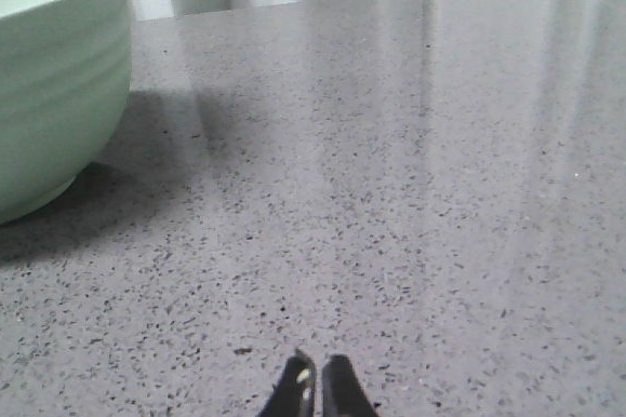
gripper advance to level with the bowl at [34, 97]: 114 mm.
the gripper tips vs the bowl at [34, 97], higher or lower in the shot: Lower.
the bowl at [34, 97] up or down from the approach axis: Up.
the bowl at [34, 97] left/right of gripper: Left.
